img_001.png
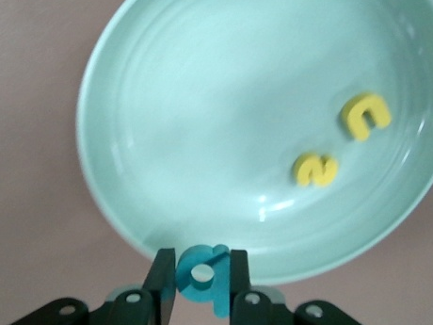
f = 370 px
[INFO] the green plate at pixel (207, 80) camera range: 0.190 m
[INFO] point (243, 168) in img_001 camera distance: 0.218 m
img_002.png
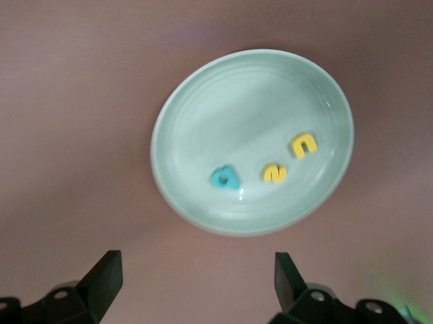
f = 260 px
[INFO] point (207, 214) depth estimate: 0.305 m
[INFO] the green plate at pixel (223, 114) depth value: 0.260 m
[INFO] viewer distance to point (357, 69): 0.251 m
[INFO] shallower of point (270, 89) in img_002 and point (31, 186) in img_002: point (270, 89) in img_002
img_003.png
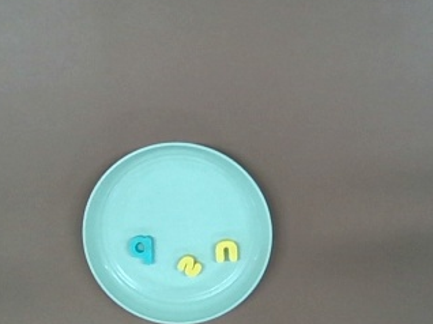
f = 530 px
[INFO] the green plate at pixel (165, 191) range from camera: 0.558 m
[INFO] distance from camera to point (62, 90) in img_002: 0.243 m
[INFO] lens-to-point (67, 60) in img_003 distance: 0.541 m
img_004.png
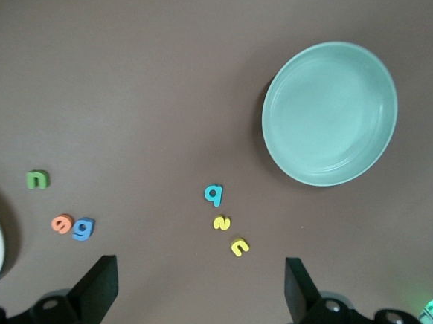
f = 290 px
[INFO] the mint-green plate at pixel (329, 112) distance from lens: 0.413 m
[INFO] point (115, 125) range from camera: 0.398 m
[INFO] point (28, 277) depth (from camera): 0.440 m
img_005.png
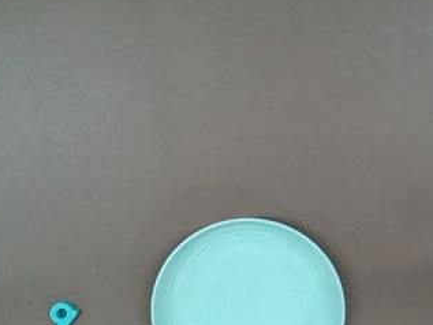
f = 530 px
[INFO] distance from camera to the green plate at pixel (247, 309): 0.548 m
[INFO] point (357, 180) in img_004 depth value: 0.448 m
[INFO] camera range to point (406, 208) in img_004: 0.468 m
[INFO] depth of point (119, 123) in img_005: 0.557 m
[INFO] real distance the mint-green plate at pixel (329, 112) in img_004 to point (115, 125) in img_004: 0.305 m
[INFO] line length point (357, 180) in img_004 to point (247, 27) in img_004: 0.285 m
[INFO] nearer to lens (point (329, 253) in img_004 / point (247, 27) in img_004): point (247, 27) in img_004
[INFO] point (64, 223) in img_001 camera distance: 0.236 m
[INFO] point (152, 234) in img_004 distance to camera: 0.441 m
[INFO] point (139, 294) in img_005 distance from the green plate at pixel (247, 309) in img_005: 0.116 m
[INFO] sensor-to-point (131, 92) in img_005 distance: 0.553 m
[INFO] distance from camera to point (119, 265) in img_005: 0.566 m
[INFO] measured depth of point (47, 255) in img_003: 0.576 m
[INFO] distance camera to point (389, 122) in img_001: 0.203 m
